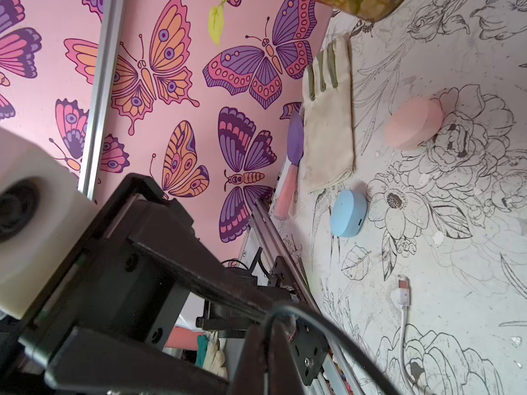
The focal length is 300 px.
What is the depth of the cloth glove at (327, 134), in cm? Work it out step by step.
Actual size ≈ 24.2 cm
Edges: (326, 188), (331, 41)
Size in pixels = √((331 - 326)² + (188 - 41)²) = 147 px
Depth = focal length · actual size / size in pixels = 300 · 24.2 / 147 = 49.4 cm
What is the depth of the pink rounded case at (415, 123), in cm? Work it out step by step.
Actual size ≈ 4.4 cm
Edges: (399, 107), (430, 138)
Size in pixels = √((430 - 399)² + (138 - 107)²) = 44 px
Depth = focal length · actual size / size in pixels = 300 · 4.4 / 44 = 30.0 cm
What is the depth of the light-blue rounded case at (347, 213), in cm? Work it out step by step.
Actual size ≈ 4.1 cm
Edges: (333, 210), (365, 218)
Size in pixels = √((365 - 333)² + (218 - 210)²) = 33 px
Depth = focal length · actual size / size in pixels = 300 · 4.1 / 33 = 37.3 cm
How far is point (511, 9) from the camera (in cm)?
25.2
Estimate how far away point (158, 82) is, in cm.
61.1
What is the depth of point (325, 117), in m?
0.49
